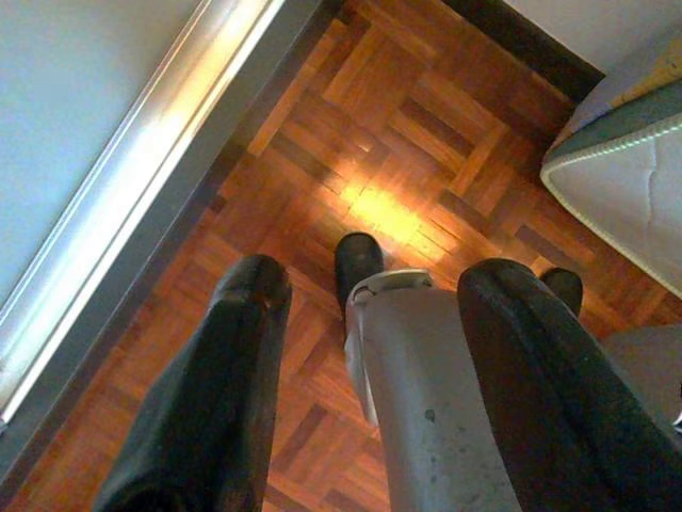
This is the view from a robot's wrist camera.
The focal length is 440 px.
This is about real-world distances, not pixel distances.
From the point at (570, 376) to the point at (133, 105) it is 490 mm.
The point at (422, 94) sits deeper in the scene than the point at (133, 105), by 170 mm.
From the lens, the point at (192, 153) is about 508 mm away.
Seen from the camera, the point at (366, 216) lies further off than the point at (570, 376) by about 563 mm.
